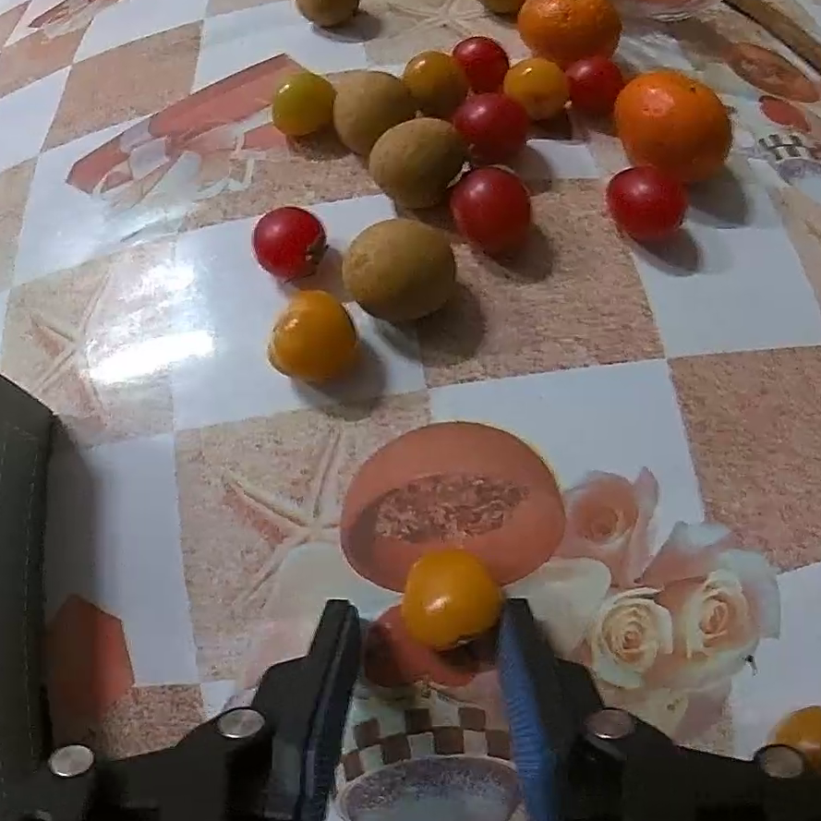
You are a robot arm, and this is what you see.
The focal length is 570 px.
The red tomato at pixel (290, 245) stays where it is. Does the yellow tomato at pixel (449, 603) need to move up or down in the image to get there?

up

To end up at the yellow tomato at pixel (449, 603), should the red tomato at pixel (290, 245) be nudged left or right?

right

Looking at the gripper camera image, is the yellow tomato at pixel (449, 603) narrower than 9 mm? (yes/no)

no

